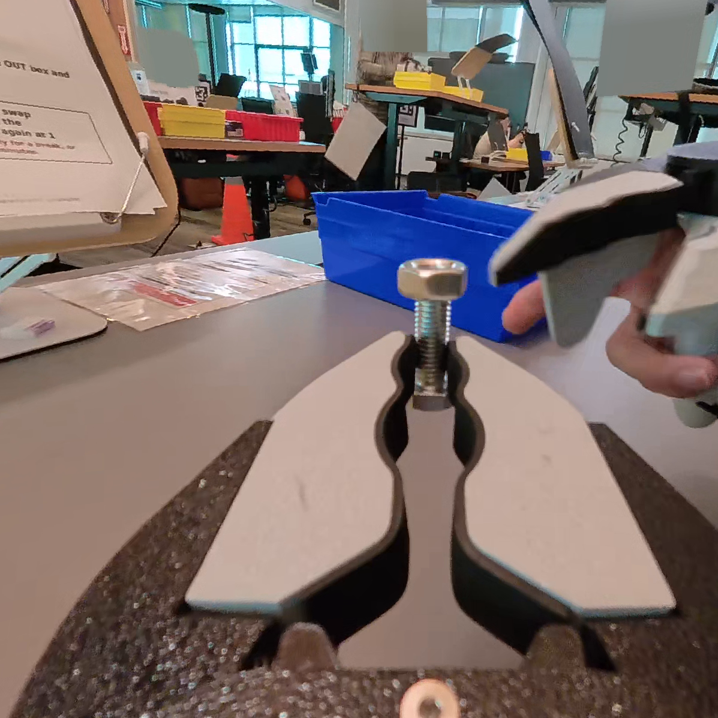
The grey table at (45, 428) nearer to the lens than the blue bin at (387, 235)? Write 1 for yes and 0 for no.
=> 1
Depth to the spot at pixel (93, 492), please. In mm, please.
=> Approx. 269 mm.
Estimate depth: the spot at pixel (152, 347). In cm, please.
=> Approx. 43 cm.
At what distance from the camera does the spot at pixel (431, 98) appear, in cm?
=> Approx. 319 cm.
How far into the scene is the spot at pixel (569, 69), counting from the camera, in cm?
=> Approx. 130 cm.
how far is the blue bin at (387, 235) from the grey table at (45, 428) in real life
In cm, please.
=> Approx. 35 cm.
